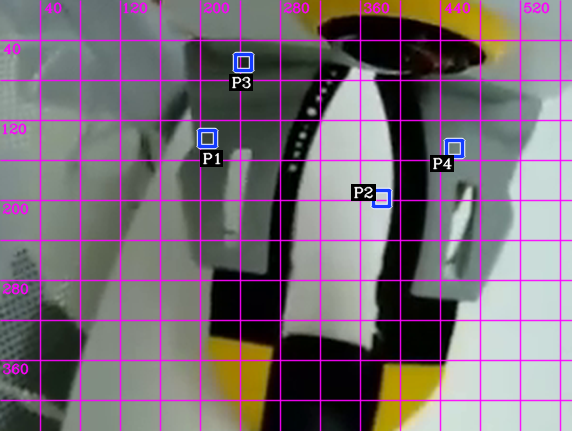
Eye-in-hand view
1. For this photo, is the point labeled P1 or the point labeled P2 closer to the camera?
the point labeled P1
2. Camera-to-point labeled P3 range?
9.7 centimeters
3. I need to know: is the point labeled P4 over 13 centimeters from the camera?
no
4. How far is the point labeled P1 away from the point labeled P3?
2.3 centimeters
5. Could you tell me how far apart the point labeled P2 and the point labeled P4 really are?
11.5 centimeters
